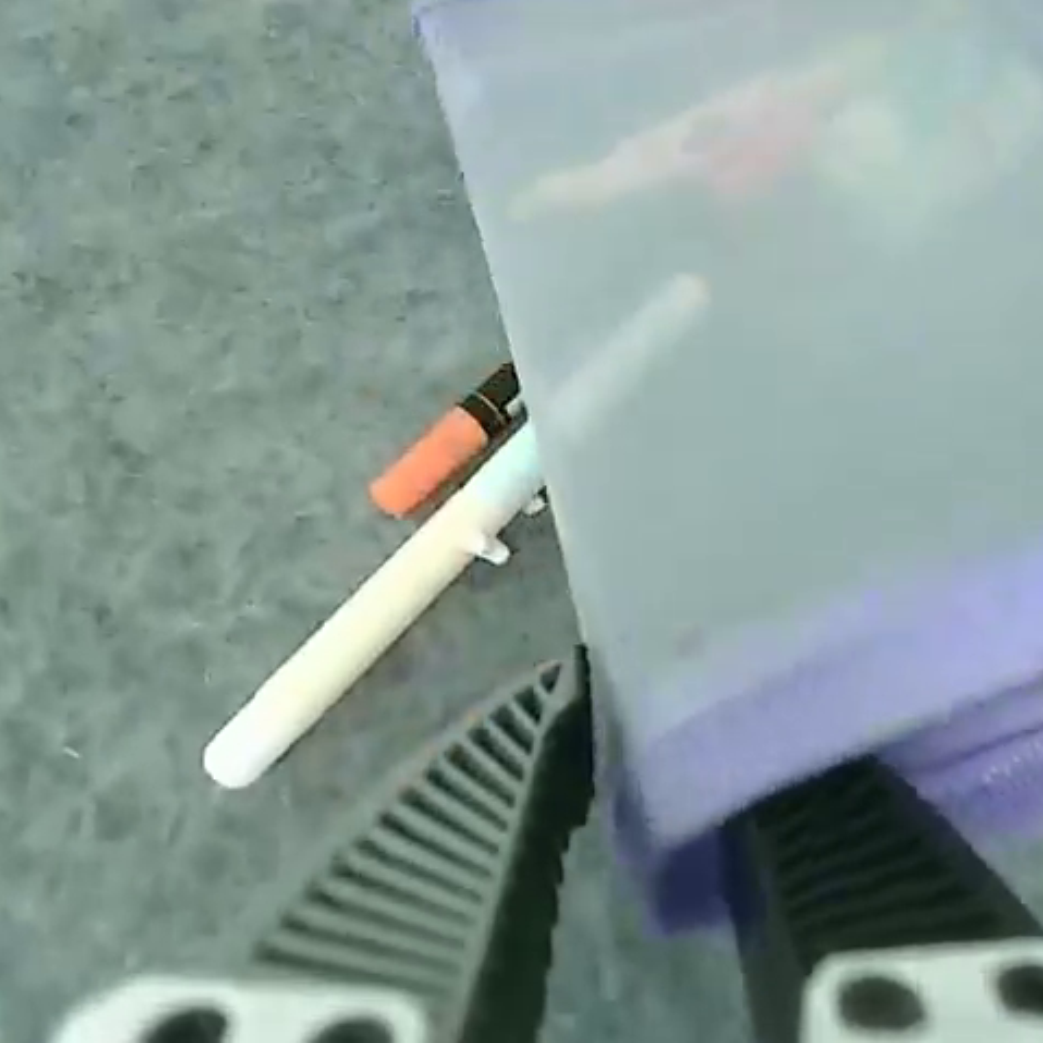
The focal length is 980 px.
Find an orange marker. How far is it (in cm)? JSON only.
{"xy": [482, 416], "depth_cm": 18.5}
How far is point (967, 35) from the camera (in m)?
0.205
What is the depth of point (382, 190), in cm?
20.1
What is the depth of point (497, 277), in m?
0.188
